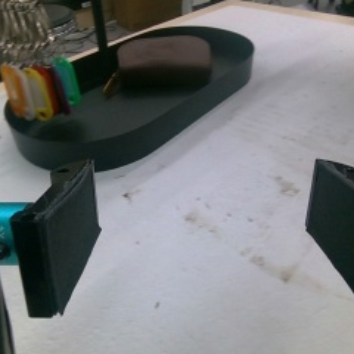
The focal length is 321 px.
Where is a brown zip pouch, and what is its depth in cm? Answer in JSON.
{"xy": [166, 58], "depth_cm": 35.5}
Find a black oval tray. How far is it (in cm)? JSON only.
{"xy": [171, 111], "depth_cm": 27.0}
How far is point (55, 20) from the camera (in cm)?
101.6
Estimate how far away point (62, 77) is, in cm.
28.0
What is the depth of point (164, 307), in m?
0.170
